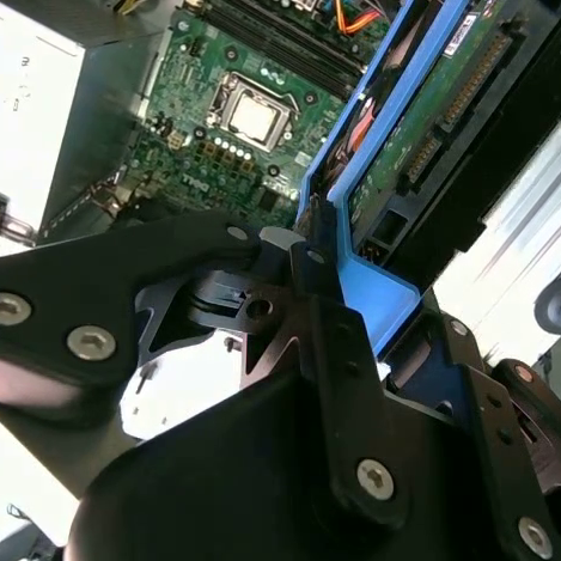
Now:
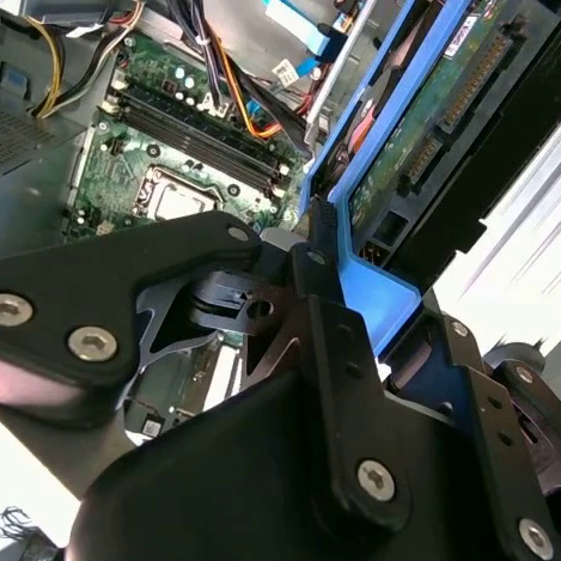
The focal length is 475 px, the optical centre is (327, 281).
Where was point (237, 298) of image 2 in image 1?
moved
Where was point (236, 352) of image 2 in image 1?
hidden
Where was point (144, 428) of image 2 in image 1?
hidden
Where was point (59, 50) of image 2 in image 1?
out of view
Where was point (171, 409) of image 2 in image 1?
hidden
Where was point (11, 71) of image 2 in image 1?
out of view
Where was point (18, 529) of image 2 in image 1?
hidden
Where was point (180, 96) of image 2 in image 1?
out of view
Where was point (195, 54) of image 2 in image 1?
out of view
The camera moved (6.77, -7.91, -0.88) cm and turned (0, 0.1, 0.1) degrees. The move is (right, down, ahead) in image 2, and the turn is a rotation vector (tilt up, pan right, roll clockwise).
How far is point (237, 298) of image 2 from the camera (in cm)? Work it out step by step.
Match in image 1: it moved, so can't triangulate
Depth ≈ 10.8 cm
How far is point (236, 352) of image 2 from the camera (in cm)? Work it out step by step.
Match in image 1: hidden, so can't triangulate
Depth ≈ 51.1 cm
